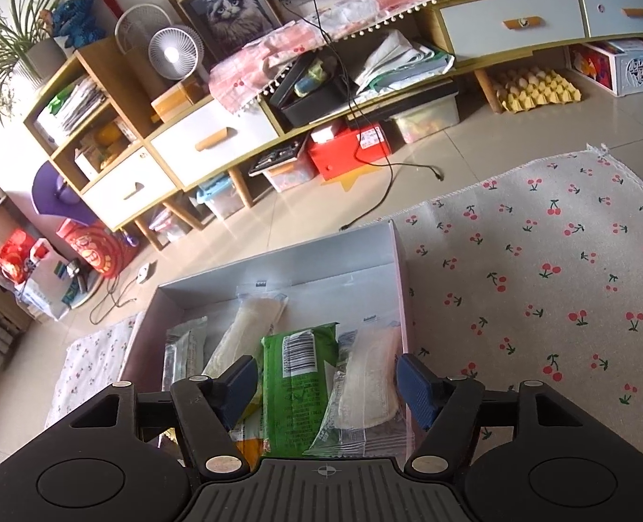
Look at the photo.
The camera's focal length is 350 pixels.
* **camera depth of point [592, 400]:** 5.8 inches.
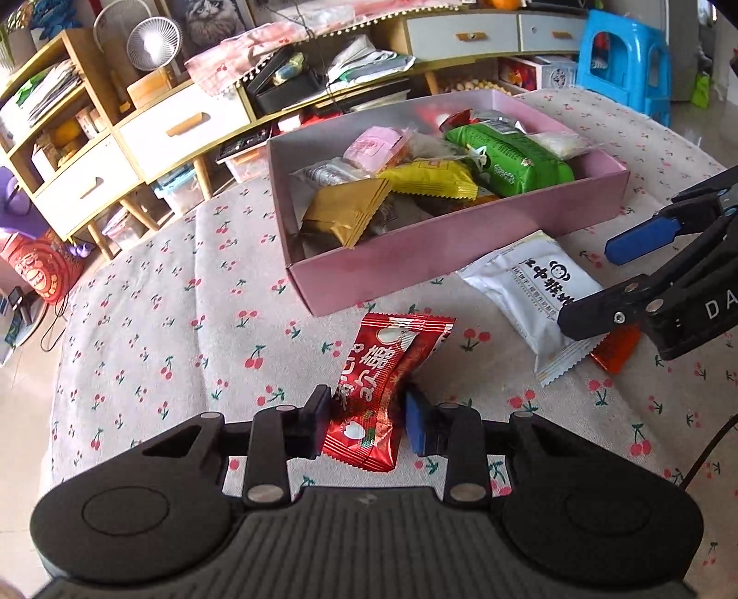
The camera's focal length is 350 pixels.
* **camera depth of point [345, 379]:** 5.6 inches.
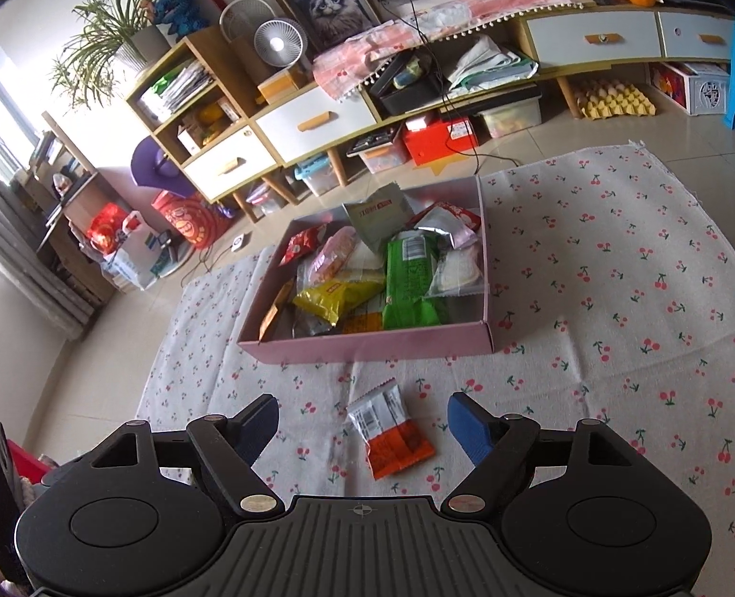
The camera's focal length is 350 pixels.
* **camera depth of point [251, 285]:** 19.7 inches.
